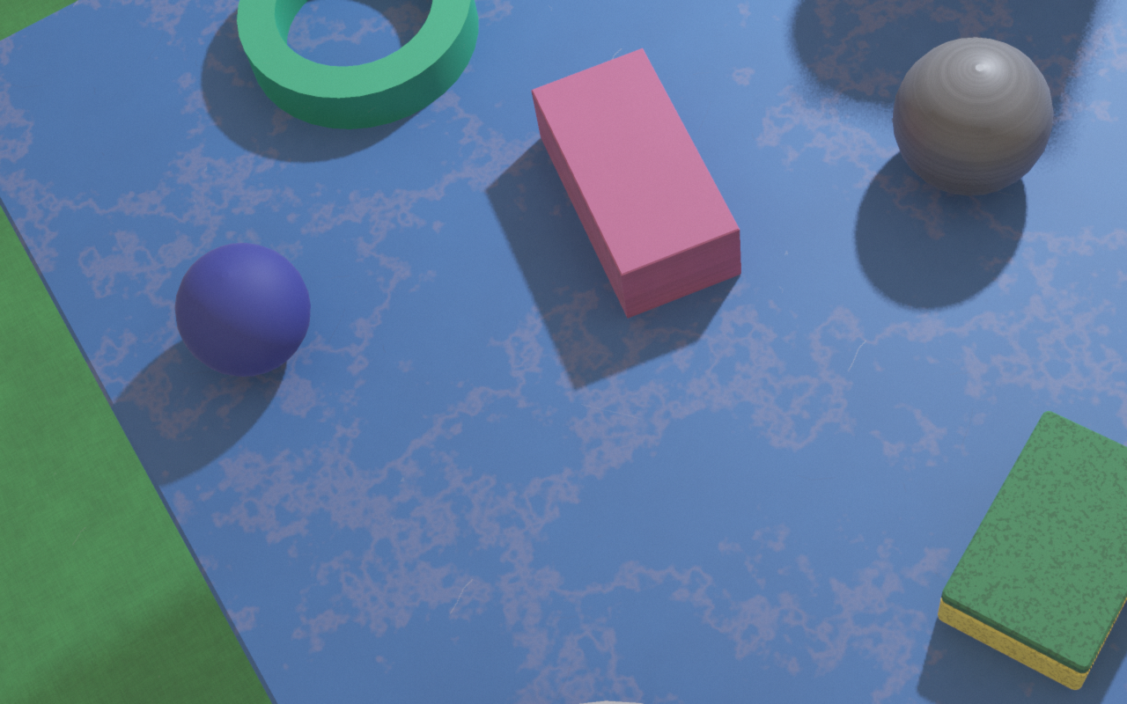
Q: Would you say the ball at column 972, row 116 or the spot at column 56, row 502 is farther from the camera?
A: the spot at column 56, row 502
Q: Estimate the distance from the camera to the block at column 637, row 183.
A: around 29.8 in
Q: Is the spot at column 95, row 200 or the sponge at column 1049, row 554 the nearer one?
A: the sponge at column 1049, row 554
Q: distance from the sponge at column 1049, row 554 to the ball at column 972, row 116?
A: around 7.2 in
